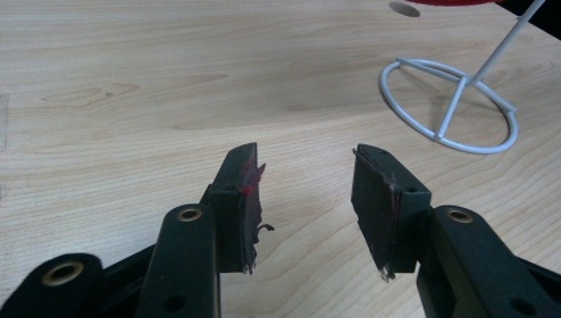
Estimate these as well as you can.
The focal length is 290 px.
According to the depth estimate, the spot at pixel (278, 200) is 179 mm from the camera.
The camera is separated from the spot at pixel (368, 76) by 291 mm.
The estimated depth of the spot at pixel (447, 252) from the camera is 61 mm.
